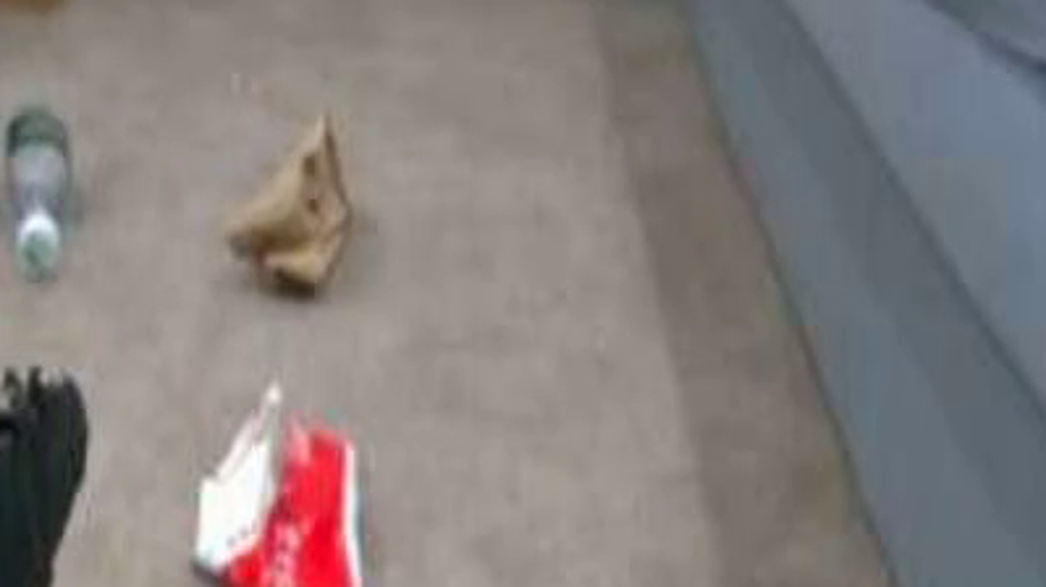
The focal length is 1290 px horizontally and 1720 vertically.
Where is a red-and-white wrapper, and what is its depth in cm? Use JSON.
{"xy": [281, 504], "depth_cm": 82.0}
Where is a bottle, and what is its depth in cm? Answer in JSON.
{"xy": [35, 137], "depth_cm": 111.6}
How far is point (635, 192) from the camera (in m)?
1.309
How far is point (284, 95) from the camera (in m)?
1.428
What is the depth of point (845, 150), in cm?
95.9
